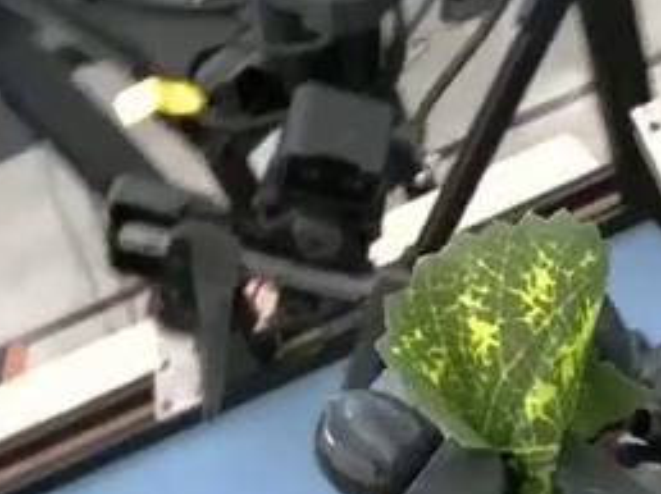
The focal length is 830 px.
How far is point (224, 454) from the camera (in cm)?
65.2
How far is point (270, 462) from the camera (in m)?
0.632
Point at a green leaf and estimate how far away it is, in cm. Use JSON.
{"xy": [490, 318], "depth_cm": 9.5}
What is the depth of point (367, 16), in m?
0.374
